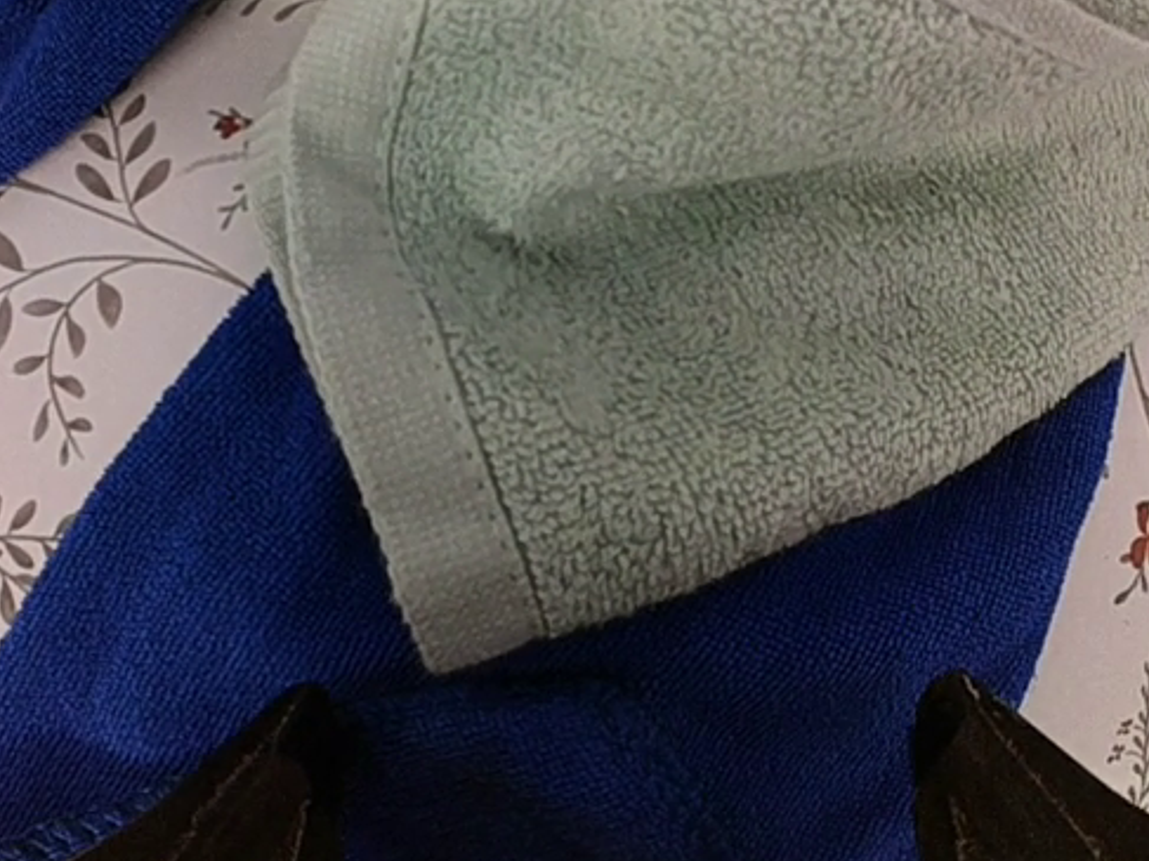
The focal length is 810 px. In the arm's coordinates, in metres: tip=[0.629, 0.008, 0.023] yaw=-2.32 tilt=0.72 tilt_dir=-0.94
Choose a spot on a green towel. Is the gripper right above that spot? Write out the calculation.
Green towel: pixel (704, 192)
Spot straight below the gripper: (628, 727)
Error right in the image ≈ 0.010 m
Error up in the image ≈ 0.068 m
Image right, in the arm's axes = (cos(yaw), sin(yaw)) = (cos(-2.32), sin(-2.32)) = (-0.681, -0.732)
Image up, in the arm's axes = (-sin(yaw), cos(yaw)) = (0.732, -0.681)
Move = error right × image right + error up × image up = 0.010 × (-0.681, -0.732) + 0.068 × (0.732, -0.681) = (0.043, -0.054) m
Target = tip + move = (0.629, 0.008) + (0.043, -0.054) = (0.672, -0.046) m
Length of the move = √(0.043² + (-0.054)²) = 0.069 m
Lined up (within 0.02 m)? 0.069 ≥ 0.02, so no
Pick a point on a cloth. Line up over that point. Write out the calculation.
Cloth: pixel (704, 739)
Spot straight below the gripper: (628, 727)
Error right in the image ≈ 0.010 m
Error up in the image ≈ -0.002 m
Image right, in the arm's axes = (cos(yaw), sin(yaw)) = (cos(-2.32), sin(-2.32)) = (-0.681, -0.732)
Image up, in the arm's axes = (-sin(yaw), cos(yaw)) = (0.732, -0.681)
Move = error right × image right + error up × image up = 0.010 × (-0.681, -0.732) + (-0.002) × (0.732, -0.681) = (-0.008, -0.006) m
Target = tip + move = (0.629, 0.008) + (-0.008, -0.006) = (0.621, 0.002) m
Length of the move = √((-0.008)² + (-0.006)²) = 0.010 m
Lined up before the move (within 0.02 m)? 0.010 < 0.02, so yes
